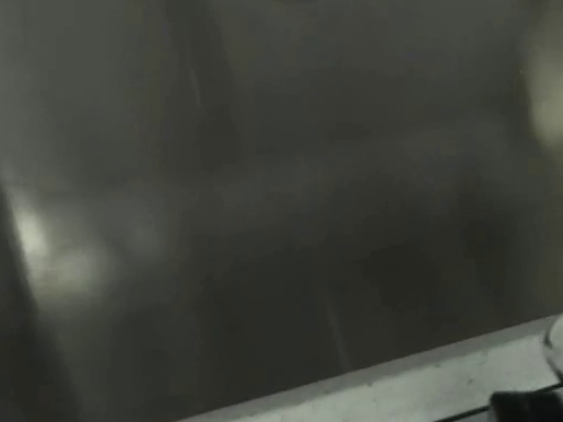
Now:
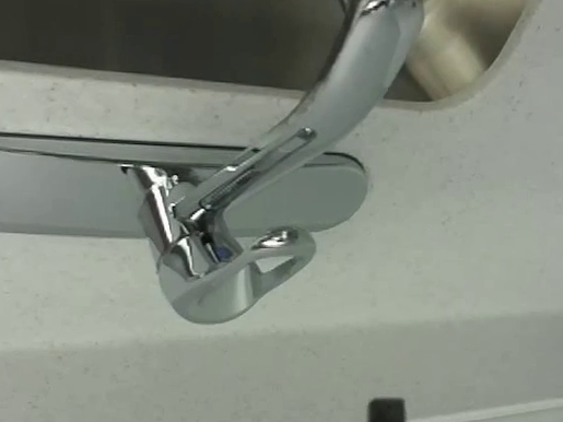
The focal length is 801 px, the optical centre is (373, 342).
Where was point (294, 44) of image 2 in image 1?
[519, 240]
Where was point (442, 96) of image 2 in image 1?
out of view
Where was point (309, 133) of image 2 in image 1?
out of view
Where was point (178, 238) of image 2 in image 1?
out of view
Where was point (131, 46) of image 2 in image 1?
[352, 325]
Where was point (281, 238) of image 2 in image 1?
out of view
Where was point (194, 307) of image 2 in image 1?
out of view
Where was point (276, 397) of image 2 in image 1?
out of view
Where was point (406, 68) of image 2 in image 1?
out of view
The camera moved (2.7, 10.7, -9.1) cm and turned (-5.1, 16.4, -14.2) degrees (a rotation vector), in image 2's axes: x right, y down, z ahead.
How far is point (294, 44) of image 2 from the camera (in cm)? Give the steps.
Match in image 1: (519, 240)
Lens distortion: small
Without the rotation = (519, 240) rotated by (5.1, -16.4, 14.2) degrees = (320, 180)
Parallax in y = 180 − 44 = 136 px
Pixels from centre = 180 − 342 = -162 px
Depth = (focal length × move down − pixels from centre × move ahead) ÷ parallax = (801 × 10.7 − (-162) × (-9.1)) ÷ 136 = (8570.7 − 1474.2) ÷ 136 = 7096.5 ÷ 136 = 52.2 cm
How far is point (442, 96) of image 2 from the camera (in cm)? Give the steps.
Match in image 1: out of view, so can't triangulate
Depth ≈ 50.8 cm
